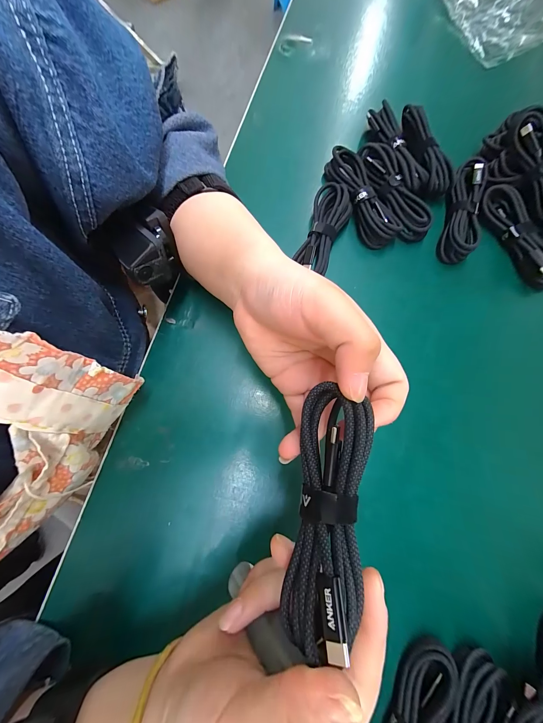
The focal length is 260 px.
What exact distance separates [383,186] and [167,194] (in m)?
0.214

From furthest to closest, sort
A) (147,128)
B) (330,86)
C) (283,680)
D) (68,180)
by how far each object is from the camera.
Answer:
1. (330,86)
2. (147,128)
3. (68,180)
4. (283,680)

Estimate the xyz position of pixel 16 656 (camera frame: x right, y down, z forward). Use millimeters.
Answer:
(-165, 192, 167)

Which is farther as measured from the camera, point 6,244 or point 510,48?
point 510,48

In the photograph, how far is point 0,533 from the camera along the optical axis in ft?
0.510

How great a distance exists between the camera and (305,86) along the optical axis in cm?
31.7

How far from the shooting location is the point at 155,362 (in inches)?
9.33

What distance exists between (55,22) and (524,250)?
0.374 meters

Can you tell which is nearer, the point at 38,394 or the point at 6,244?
the point at 6,244

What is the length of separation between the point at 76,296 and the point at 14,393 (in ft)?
0.197

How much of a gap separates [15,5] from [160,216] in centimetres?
9.2

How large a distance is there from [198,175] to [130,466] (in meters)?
0.238

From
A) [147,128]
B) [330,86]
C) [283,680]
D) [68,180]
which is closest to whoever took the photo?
[283,680]

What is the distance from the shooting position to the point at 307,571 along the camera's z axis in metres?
0.109

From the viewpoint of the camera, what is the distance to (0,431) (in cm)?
14.7

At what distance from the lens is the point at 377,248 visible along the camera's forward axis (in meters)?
0.269

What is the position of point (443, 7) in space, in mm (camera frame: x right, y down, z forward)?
(237, -488, 355)

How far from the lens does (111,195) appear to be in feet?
0.496

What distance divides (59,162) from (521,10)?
60.6 centimetres

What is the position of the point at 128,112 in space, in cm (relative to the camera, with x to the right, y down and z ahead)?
(-9.0, -15.7, 16.2)

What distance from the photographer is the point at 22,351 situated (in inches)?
4.74

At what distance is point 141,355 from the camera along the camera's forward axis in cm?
23.2

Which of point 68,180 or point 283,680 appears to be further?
point 68,180
